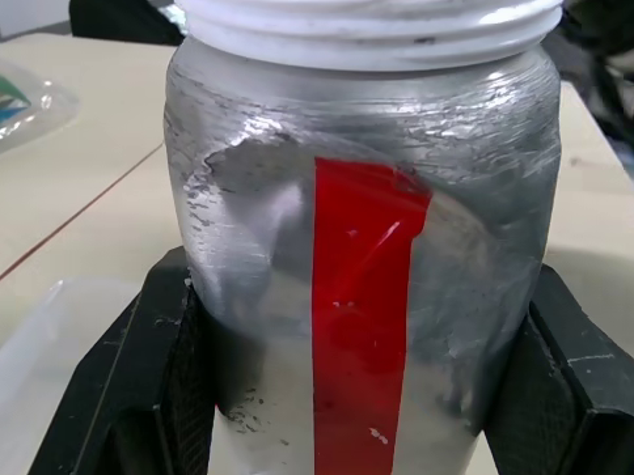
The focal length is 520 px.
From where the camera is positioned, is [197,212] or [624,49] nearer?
[197,212]

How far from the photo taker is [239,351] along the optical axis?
0.07 meters

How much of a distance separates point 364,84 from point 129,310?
44mm

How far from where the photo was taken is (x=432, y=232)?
0.188 feet

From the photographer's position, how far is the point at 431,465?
0.08m

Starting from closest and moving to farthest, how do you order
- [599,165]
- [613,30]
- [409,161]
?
1. [409,161]
2. [613,30]
3. [599,165]

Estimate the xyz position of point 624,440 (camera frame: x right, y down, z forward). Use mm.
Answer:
(34, 23, 60)

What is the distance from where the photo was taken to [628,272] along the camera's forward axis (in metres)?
0.31

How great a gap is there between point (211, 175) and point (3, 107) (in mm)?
416

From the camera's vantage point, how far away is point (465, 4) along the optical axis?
5.1 cm

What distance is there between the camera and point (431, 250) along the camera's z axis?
0.06 m

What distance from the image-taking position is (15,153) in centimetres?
40.0

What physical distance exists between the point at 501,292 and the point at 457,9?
33mm

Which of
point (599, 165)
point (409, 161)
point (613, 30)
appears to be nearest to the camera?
point (409, 161)

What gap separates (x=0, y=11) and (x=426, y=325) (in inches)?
36.85

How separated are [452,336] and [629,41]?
0.25 m

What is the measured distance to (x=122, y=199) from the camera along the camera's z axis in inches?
13.83

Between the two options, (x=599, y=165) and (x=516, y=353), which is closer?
(x=516, y=353)

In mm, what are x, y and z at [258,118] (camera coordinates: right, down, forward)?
(-6, -13, 56)

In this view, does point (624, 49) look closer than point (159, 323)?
No

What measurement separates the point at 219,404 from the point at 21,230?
0.949 ft

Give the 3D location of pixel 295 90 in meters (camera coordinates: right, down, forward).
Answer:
(-0.002, -0.016, 0.055)

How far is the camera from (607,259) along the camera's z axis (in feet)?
1.04
